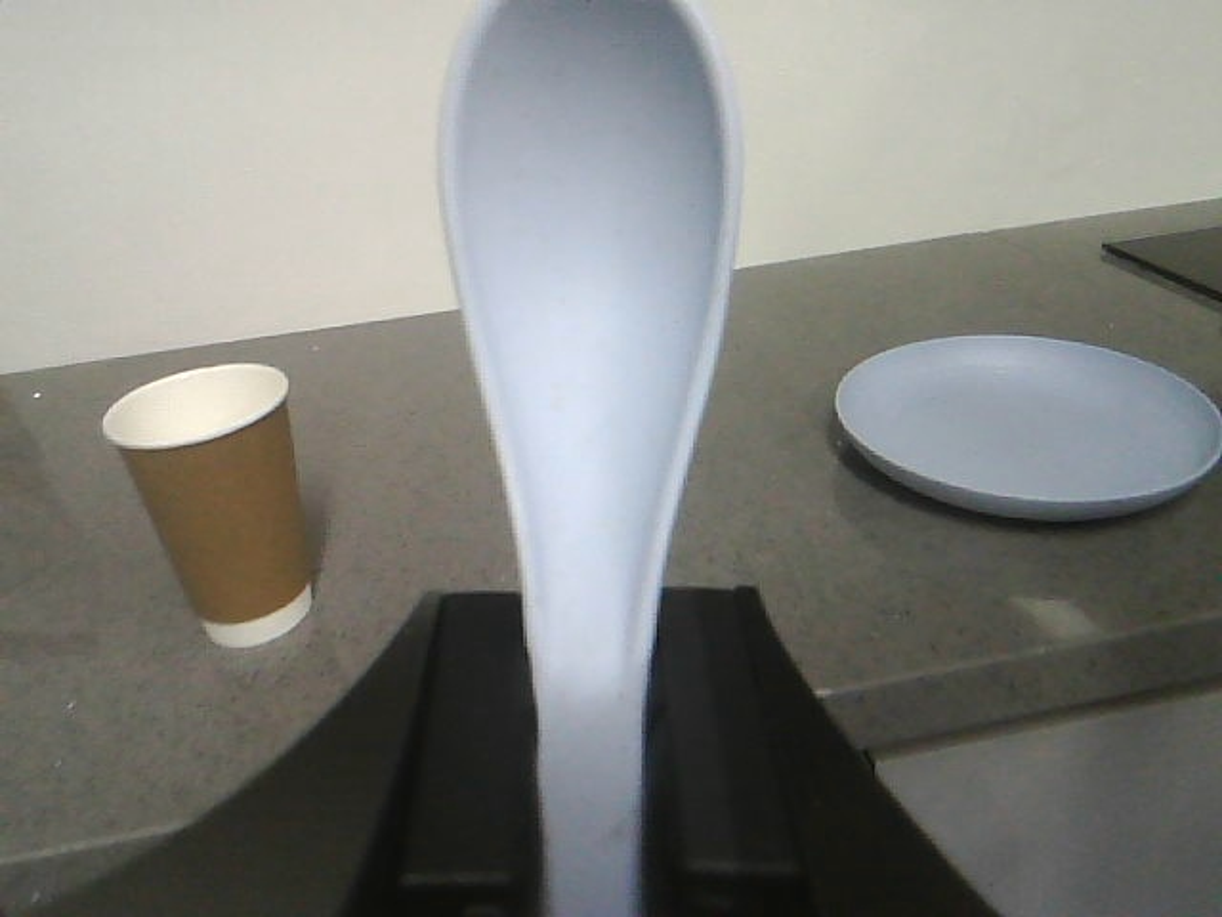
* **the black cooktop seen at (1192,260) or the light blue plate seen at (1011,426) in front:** The light blue plate.
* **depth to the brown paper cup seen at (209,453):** 447 mm.
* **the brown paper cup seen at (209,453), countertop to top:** 128 mm.
